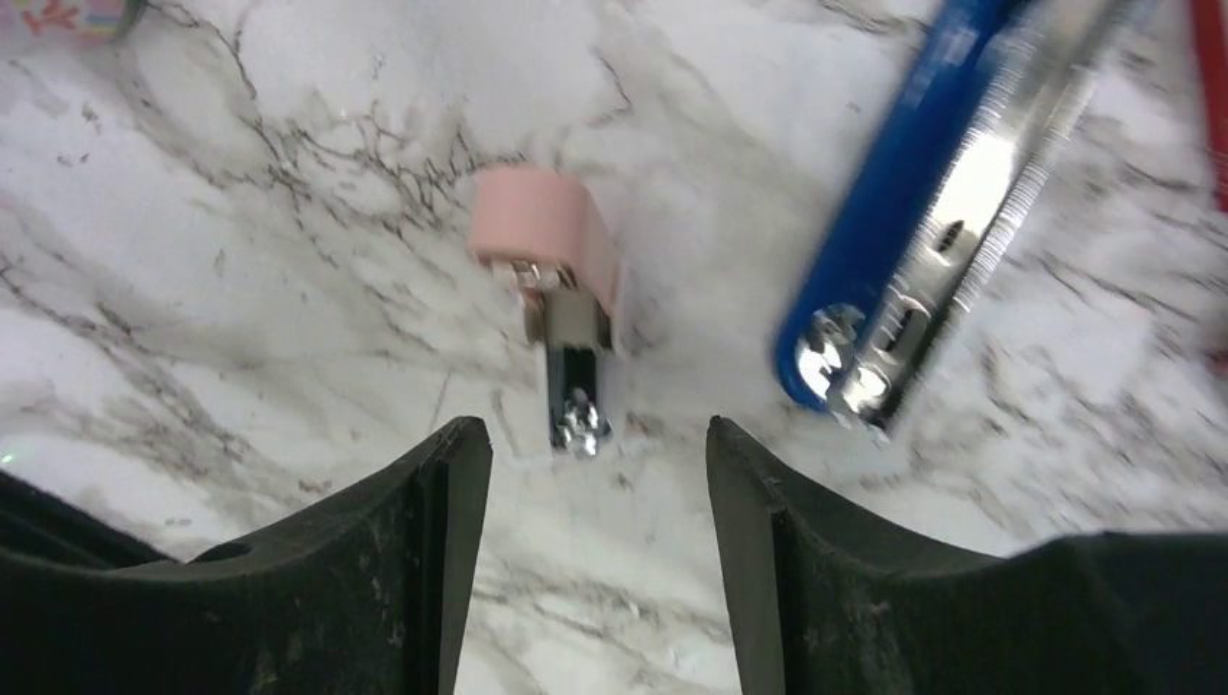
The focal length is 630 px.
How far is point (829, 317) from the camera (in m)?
0.165
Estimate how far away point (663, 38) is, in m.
0.154
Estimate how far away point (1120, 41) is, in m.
0.140
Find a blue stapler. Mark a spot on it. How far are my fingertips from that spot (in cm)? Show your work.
Where the fingertips would meet: at (595, 431), depth ≈ 14.9 cm
Blue stapler: at (995, 90), depth ≈ 12.3 cm
Forward = object depth - fingertip depth = 12.3 - 14.9 = -2.6 cm
Right of the fingertips ≈ 8.0 cm
Down from the fingertips ≈ -7.1 cm
Straight-line distance = sqrt(forward^2 + right^2 + down^2) = sqrt((-2.6)^2 + 8.0^2 + (-7.1)^2) = 11.0 cm
